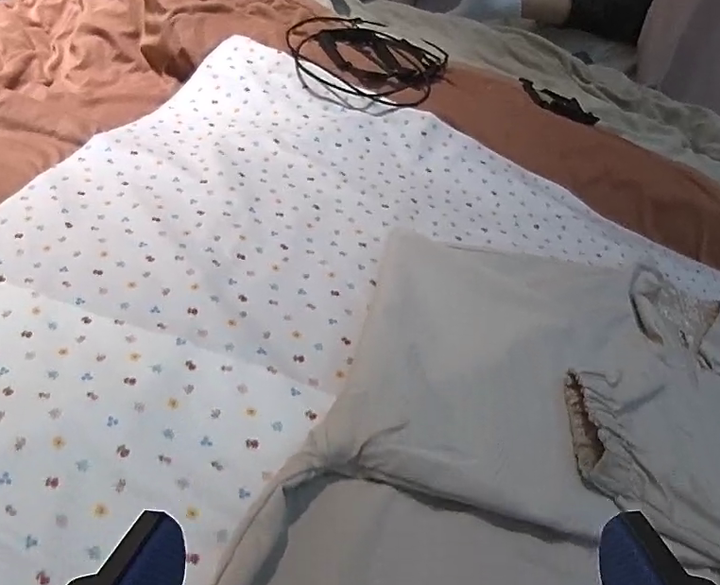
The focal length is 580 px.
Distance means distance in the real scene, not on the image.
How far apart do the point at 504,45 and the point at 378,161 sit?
59.7cm

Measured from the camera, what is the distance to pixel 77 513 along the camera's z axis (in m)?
0.248

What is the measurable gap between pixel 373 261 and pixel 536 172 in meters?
0.327

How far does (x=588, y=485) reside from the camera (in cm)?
34.3

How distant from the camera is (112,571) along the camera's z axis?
0.082 m

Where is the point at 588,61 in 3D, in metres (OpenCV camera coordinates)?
(0.578, -0.612, 1.333)

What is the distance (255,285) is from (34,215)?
20.1cm

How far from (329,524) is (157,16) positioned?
2.267 feet

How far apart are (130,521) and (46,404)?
0.291 feet

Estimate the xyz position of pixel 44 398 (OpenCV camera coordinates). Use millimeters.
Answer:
(-182, 56, 292)

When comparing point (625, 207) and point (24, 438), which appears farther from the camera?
point (625, 207)

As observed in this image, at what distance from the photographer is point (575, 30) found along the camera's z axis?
128.3cm

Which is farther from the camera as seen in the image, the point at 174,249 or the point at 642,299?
the point at 642,299

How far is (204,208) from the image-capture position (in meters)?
0.500

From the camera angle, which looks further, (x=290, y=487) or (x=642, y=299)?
(x=642, y=299)

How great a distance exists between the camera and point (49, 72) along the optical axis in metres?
0.647

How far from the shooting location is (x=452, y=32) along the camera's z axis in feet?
3.450

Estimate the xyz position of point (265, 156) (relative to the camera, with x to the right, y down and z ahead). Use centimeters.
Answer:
(-10.0, -14.6, 59.9)

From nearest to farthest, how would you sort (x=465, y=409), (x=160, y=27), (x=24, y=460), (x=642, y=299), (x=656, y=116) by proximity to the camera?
1. (x=24, y=460)
2. (x=465, y=409)
3. (x=642, y=299)
4. (x=160, y=27)
5. (x=656, y=116)

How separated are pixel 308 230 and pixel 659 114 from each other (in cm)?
90.0

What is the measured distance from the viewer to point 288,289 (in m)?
0.449

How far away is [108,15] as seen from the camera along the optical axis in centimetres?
68.5

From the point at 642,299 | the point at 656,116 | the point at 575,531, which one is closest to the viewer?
the point at 575,531
